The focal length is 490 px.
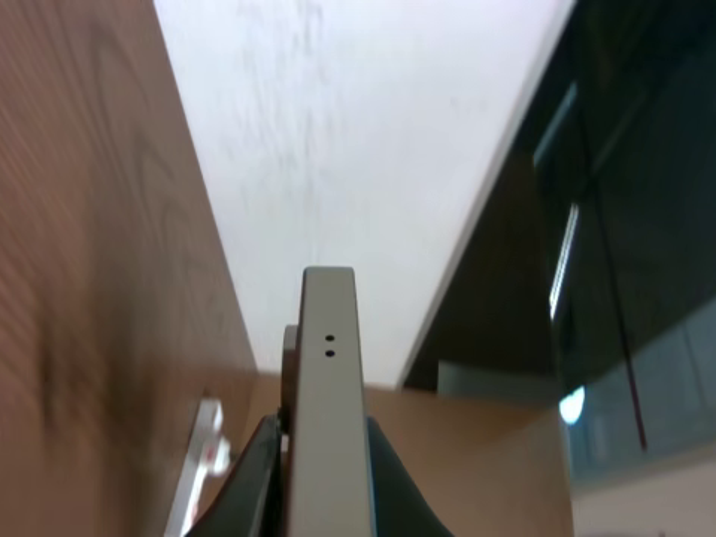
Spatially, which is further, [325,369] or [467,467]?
[467,467]

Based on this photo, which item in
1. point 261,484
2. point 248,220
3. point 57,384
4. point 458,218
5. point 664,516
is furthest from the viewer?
point 664,516

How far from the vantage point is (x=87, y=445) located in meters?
0.426

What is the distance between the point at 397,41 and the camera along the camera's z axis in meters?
0.452

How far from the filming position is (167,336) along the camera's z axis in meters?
0.595

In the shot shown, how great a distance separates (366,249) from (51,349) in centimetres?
47.8

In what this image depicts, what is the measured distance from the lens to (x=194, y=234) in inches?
25.27

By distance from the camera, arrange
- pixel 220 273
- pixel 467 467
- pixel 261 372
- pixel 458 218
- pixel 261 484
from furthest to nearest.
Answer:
pixel 261 372 > pixel 467 467 > pixel 220 273 > pixel 458 218 > pixel 261 484

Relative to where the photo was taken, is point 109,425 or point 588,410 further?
point 588,410

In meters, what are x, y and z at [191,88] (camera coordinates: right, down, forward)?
(-0.181, -0.195, 0.517)

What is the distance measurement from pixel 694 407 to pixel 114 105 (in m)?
3.507

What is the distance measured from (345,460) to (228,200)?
65.2 centimetres

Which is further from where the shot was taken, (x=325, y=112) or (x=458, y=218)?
(x=458, y=218)

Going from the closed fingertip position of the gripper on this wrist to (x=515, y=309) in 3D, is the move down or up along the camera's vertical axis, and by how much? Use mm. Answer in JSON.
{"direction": "down", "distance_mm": 41}

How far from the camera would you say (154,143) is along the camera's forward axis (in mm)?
486

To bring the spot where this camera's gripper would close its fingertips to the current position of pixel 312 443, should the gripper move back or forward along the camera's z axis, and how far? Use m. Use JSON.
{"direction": "back", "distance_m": 0.024}

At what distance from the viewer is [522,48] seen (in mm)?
453

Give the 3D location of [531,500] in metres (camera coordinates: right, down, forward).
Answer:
(0.388, 0.520, 1.095)

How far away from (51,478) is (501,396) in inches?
40.74

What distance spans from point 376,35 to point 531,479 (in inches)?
41.02

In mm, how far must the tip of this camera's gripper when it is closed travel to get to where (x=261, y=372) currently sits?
1241

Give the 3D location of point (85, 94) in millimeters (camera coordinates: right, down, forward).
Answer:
(-206, -132, 355)

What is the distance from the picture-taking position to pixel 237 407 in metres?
1.085

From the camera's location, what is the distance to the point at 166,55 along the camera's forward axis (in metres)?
0.482

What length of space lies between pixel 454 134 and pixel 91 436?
0.480m

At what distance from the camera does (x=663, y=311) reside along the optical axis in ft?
3.605

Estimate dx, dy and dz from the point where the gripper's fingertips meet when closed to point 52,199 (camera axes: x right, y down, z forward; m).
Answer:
(-0.212, -0.083, 0.237)
